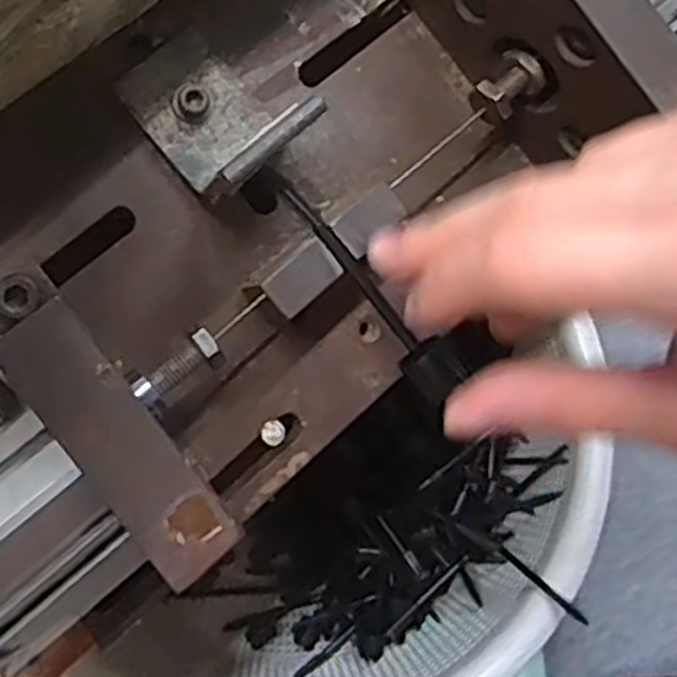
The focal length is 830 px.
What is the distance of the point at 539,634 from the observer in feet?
1.521

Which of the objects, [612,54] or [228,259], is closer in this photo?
[612,54]

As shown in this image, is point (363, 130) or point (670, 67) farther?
point (363, 130)

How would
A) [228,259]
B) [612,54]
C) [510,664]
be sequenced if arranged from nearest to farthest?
[612,54] < [228,259] < [510,664]

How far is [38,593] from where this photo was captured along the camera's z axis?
21.3cm

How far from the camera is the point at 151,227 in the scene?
25.5cm

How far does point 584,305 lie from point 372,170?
0.398ft

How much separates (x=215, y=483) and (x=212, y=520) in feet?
0.230

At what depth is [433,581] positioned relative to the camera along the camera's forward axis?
1.665ft

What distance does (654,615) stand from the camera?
1.453 feet

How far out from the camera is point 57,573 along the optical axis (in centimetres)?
21.4

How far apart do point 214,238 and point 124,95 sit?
5.4cm

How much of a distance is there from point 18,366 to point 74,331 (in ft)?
0.047

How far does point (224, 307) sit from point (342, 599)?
330mm

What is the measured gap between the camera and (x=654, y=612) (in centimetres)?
44.3

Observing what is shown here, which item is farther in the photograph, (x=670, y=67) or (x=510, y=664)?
(x=510, y=664)

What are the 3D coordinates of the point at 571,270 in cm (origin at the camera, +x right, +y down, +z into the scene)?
(4.7, -1.5, 17.2)

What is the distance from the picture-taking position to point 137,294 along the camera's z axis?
25.4 cm

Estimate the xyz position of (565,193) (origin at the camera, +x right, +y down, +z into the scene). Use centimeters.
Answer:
(5.0, -3.3, 18.5)

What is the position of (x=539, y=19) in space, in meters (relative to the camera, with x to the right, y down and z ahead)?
(0.059, -0.094, 0.236)

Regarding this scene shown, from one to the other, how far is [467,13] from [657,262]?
0.439 ft

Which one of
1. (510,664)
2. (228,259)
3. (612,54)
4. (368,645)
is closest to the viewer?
(612,54)

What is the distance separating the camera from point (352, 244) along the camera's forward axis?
24.3 cm
